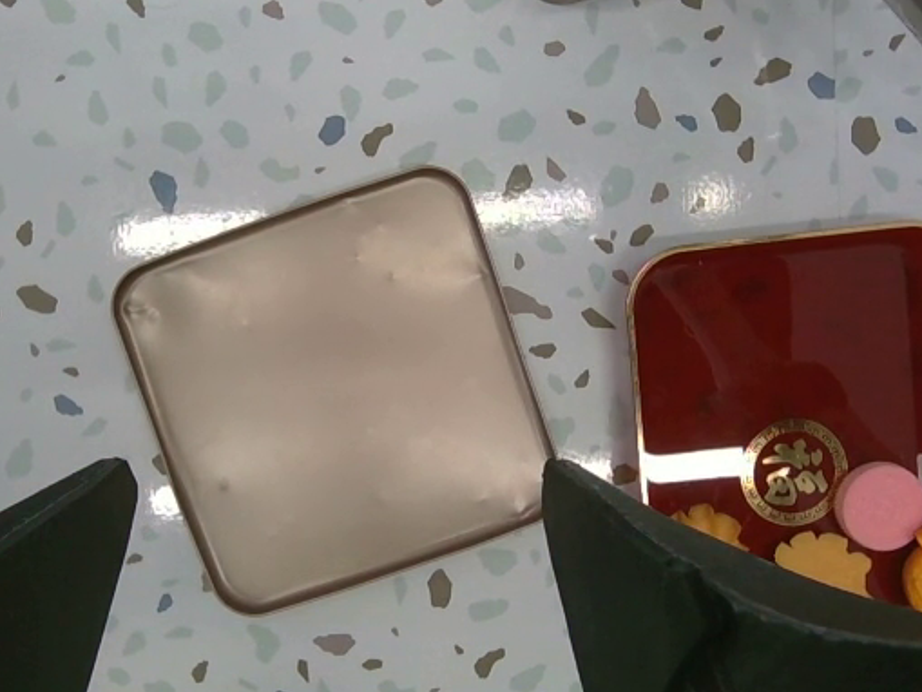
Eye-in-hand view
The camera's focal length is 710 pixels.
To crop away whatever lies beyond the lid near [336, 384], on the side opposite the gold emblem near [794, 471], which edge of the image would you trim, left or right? left
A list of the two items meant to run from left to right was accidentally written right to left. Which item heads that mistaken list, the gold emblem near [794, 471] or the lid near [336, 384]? the gold emblem
